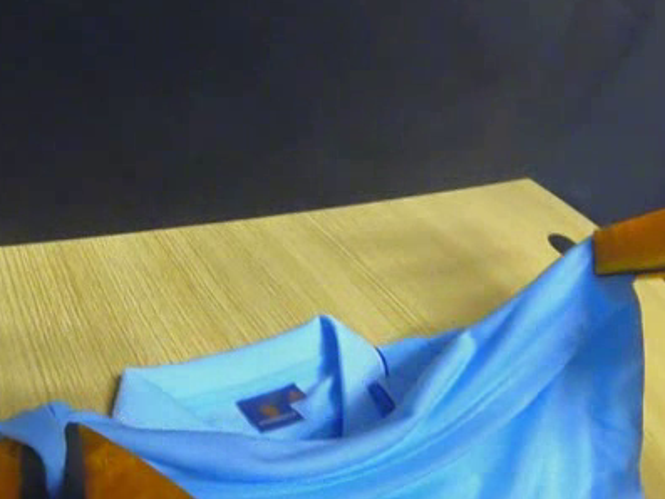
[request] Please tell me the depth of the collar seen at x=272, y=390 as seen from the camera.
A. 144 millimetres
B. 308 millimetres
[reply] B
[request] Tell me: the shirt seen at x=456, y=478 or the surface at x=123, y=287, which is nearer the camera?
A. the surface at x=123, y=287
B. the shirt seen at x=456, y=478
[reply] B
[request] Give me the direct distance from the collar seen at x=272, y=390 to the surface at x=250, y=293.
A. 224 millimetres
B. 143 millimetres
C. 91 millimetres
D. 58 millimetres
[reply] C
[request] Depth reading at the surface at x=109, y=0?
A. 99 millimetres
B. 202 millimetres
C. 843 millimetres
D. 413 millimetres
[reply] B
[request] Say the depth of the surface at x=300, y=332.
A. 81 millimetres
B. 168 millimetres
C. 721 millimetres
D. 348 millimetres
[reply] D
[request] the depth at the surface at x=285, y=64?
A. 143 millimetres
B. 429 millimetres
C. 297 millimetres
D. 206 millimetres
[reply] C
